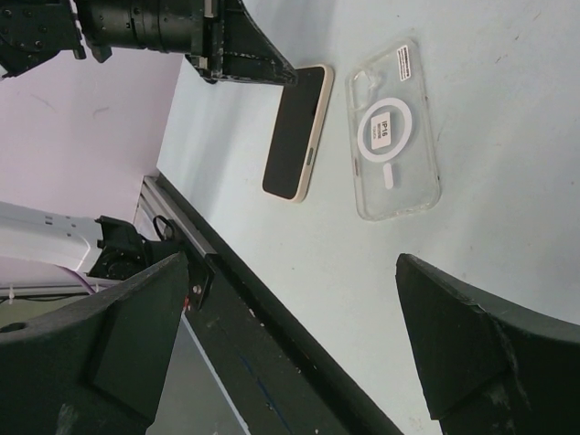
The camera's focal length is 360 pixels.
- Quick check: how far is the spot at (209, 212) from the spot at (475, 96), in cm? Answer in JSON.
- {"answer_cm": 41.3}
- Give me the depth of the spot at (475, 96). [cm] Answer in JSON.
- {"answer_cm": 25.8}
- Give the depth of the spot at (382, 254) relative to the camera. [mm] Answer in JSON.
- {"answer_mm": 307}
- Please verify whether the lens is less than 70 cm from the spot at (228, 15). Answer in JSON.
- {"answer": true}
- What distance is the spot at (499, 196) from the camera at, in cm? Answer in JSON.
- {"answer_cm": 23.9}
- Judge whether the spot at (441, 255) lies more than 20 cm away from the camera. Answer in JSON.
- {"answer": true}
